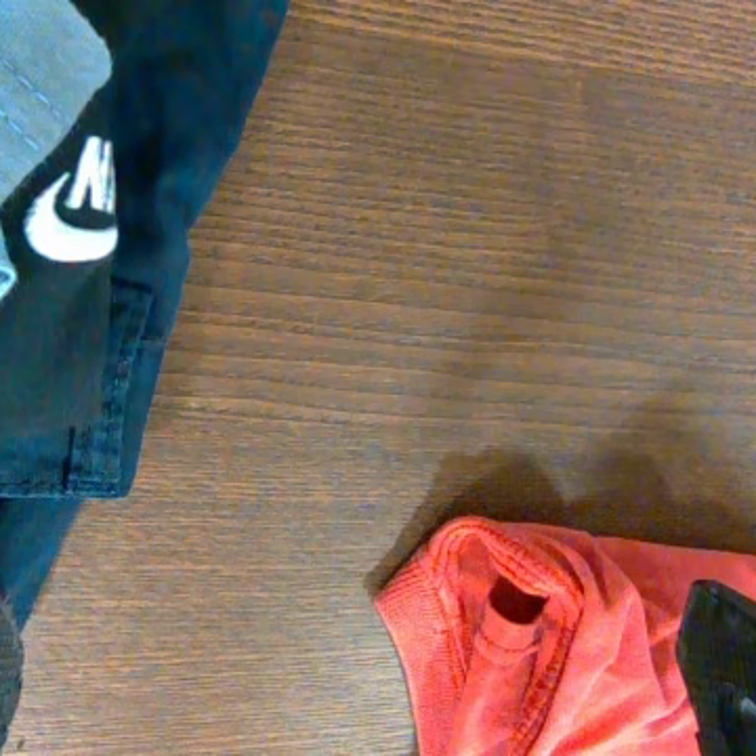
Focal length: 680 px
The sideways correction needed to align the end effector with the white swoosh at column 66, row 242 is 5 centimetres to the left.
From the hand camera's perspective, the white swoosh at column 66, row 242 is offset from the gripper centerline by 4 centimetres up.
